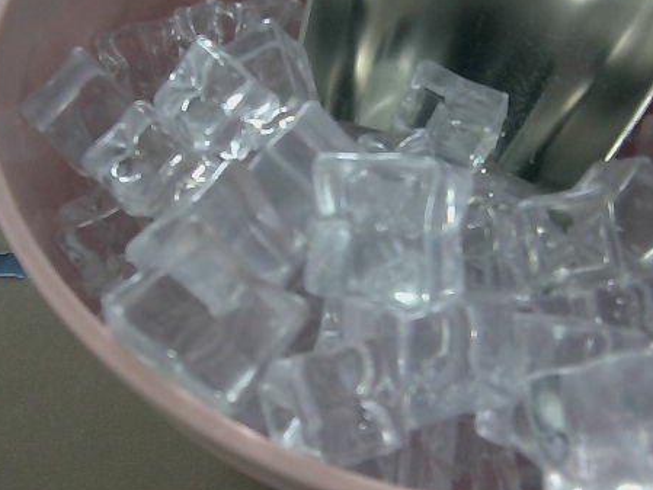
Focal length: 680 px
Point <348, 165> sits 15.9 centimeters from the camera.
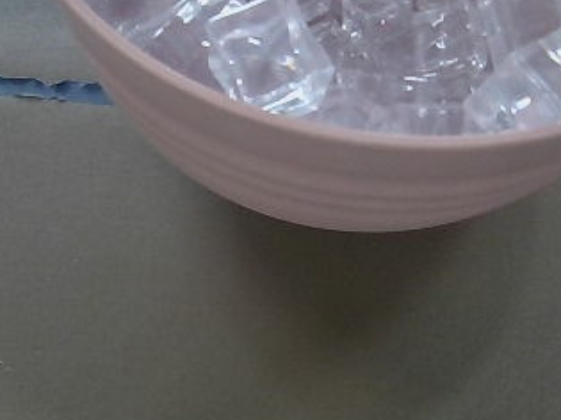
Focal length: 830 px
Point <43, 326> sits 25.9 centimeters from the camera.
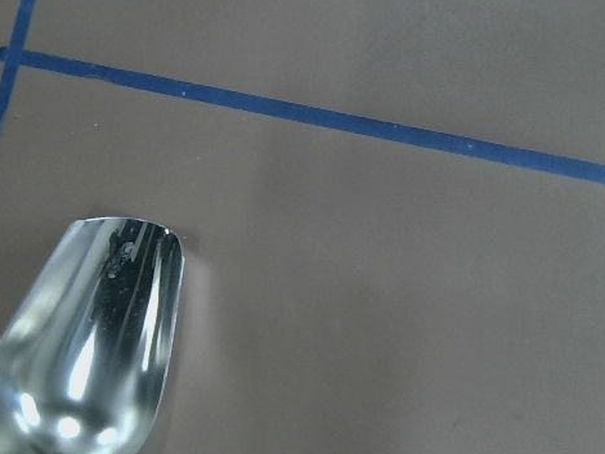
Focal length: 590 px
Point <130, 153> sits 36.2 centimeters from the camera.
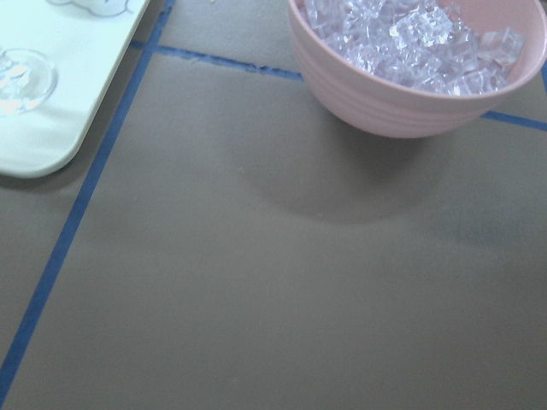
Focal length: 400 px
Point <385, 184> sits 33.0 centimeters from the camera.
